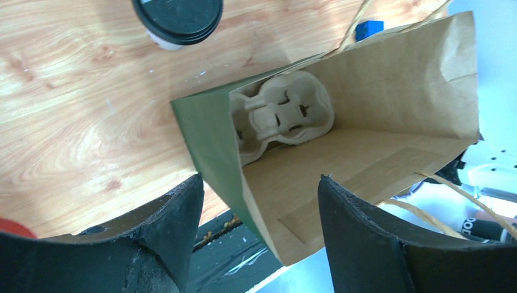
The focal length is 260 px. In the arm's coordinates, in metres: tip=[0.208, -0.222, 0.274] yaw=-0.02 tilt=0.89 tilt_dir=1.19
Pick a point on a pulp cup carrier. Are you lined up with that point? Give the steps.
Pulp cup carrier: at (283, 116)
Spot straight below the gripper: (191, 148)
Offset right in the picture: about 0.135 m
Offset up in the picture: about 0.049 m
Picture right, in the arm's axes = (cos(yaw), sin(yaw)) = (cos(-0.02), sin(-0.02)) = (1.000, -0.020)
Picture up, in the arm's axes = (-sin(yaw), cos(yaw)) = (0.020, 1.000)
Move = offset right * picture right + offset up * picture up = 0.135 * (1.000, -0.020) + 0.049 * (0.020, 1.000) = (0.136, 0.046) m
New position = tip + move = (0.208, -0.222) + (0.136, 0.046) = (0.344, -0.176) m
Length of the move = sqrt(0.136^2 + 0.046^2) = 0.144 m
Lined up (within 0.02 m)? 0.144 >= 0.02, so no
